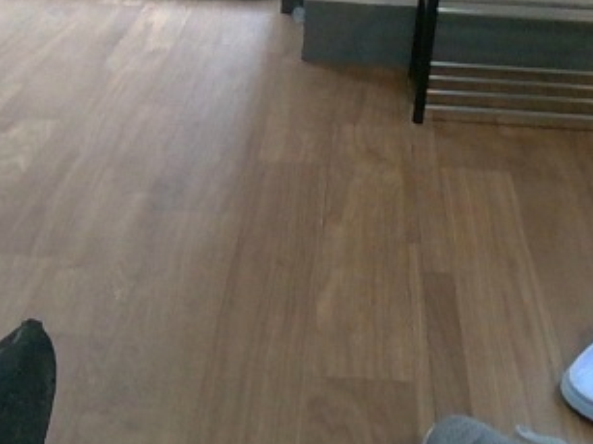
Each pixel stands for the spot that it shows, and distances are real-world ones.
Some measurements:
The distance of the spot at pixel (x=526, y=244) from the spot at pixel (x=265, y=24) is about 0.83 m.
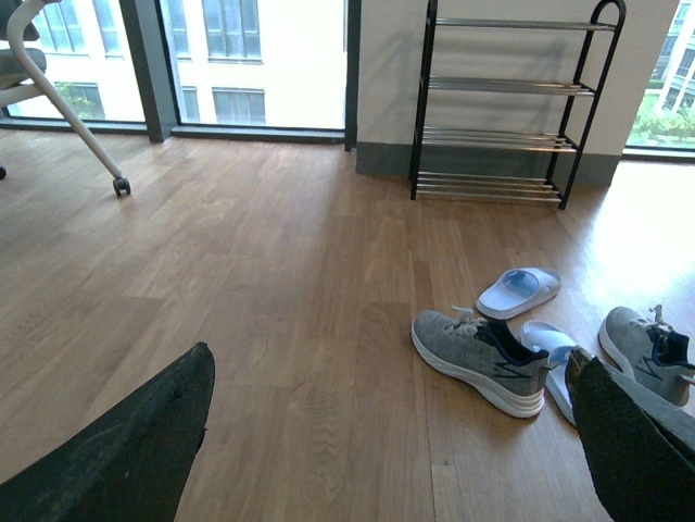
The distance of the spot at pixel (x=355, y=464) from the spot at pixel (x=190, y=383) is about 0.58 m.
